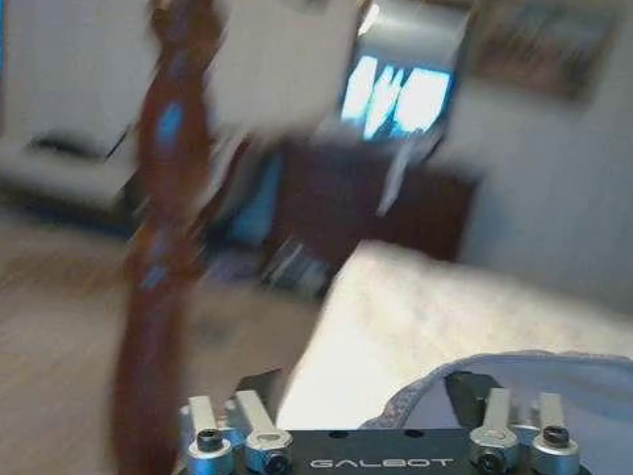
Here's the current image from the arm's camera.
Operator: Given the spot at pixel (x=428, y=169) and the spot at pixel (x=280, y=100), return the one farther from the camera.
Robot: spot at pixel (x=280, y=100)
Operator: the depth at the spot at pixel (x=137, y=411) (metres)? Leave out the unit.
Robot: 0.59
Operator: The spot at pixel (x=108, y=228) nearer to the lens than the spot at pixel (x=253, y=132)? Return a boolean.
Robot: False
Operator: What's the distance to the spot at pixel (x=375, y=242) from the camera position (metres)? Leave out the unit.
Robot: 3.10
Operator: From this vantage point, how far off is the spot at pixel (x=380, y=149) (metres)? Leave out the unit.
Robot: 3.03
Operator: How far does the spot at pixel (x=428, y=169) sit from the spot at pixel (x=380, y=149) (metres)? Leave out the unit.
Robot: 0.30
